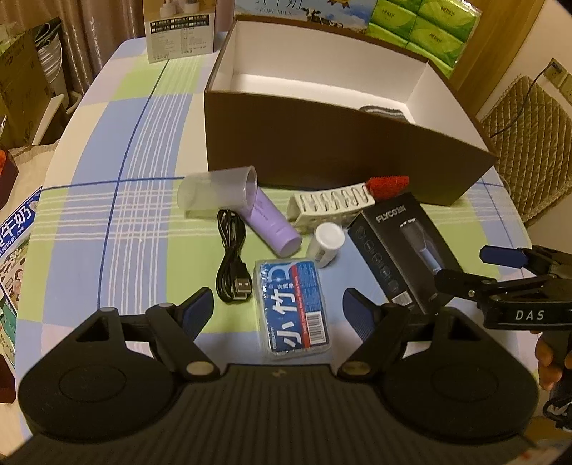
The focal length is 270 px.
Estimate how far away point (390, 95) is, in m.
0.40
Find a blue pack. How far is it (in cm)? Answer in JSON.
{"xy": [289, 293], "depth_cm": 19.9}
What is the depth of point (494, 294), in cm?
13.5
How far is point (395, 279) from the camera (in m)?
0.22
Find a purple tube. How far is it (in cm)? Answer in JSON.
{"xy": [265, 218], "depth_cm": 23.4}
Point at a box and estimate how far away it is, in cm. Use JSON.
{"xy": [394, 234], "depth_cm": 22.9}
